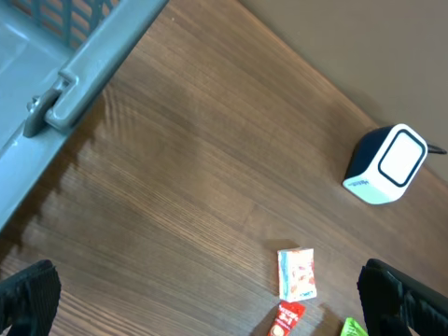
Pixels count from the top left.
How far must the end effector travel sideways and vertically to aim directly at the red packet located at <291, 309>, in inches?
=> right: 4.7, down: 12.3
Estimate the distance between the camera and the red packet located at <291, 309>. Answer in inches. Number only.
=> 17.7
